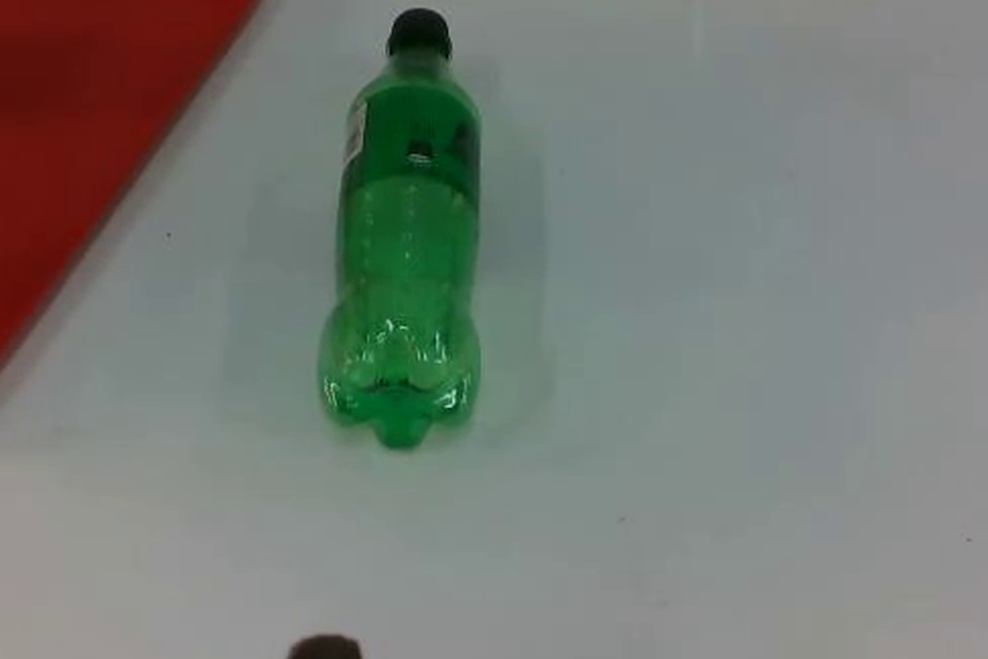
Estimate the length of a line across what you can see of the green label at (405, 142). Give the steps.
Actual size ≈ 5.5 cm
Edges: (347, 140), (477, 146)
Apparent size = √((477 - 347)² + (146 - 140)²) = 130 px
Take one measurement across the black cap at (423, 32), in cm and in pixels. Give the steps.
Actual size ≈ 2.6 cm
Edges: (393, 30), (448, 34)
Apparent size = √((448 - 393)² + (34 - 30)²) = 55 px
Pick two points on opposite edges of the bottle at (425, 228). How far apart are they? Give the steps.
Actual size ≈ 5.6 cm
Edges: (339, 228), (477, 228)
Apparent size = 477 - 339 = 138 px
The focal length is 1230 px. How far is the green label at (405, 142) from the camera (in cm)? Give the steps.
Distance from the camera = focal length × actual size / apparent size = 1230 × 5.5 / 130 = 52.0 cm
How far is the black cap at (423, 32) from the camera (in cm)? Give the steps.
Distance from the camera = focal length × actual size / apparent size = 1230 × 2.6 / 55 = 58.1 cm
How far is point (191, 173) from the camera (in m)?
0.589
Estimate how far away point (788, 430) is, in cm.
48.6
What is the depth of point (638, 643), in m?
0.427
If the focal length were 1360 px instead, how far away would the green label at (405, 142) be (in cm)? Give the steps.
Distance from the camera = focal length × actual size / apparent size = 1360 × 5.5 / 130 = 57.5 cm
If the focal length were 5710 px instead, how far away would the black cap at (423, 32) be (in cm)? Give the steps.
Distance from the camera = focal length × actual size / apparent size = 5710 × 2.6 / 55 = 269.9 cm
